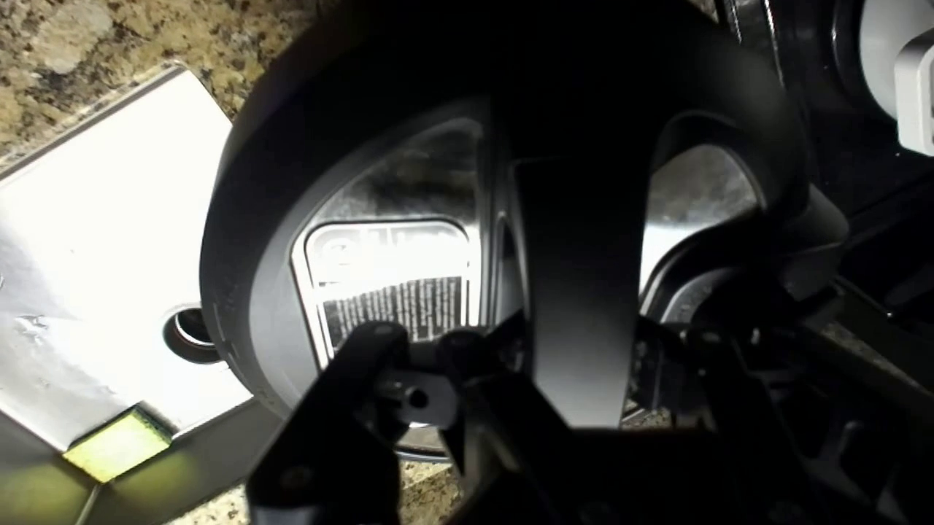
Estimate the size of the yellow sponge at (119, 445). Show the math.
True size ≈ 12.8 cm
Edge pixels: (80, 468), (157, 424)
Apparent size = √((157 − 80)² + (468 − 424)²) = 89 px
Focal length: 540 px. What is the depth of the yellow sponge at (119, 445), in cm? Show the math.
Distance from the camera = focal length × true size ÷ apparent size = 540 × 12.8 ÷ 89 = 77.7 cm
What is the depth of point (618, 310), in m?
0.147
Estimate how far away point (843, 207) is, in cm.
52.2
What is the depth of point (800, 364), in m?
0.119
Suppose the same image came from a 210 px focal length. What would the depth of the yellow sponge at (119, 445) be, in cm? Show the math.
Distance from the camera = focal length × true size ÷ apparent size = 210 × 12.8 ÷ 89 = 30.2 cm
